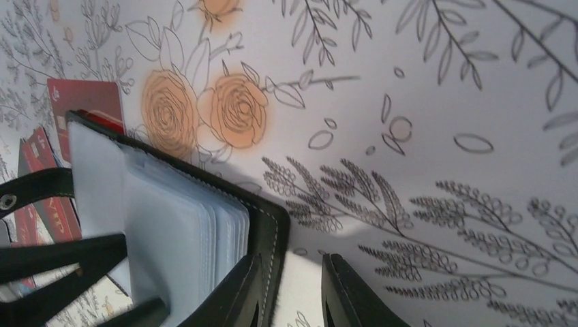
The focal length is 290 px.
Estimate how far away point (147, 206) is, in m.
0.12
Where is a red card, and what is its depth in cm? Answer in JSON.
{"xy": [89, 95], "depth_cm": 15.9}
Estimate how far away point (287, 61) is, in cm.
8.8
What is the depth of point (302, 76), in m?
0.09
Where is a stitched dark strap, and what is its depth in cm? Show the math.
Pixel: (45, 184)
Edge pixels: (29, 173), (37, 200)
Size in pixels = sqrt((37 - 29)**2 + (200 - 173)**2) = 28 px
Real size ~ 1.6 cm
Distance = focal length * real size / size in pixels = 290 * 1.6 / 28 = 16.6 cm
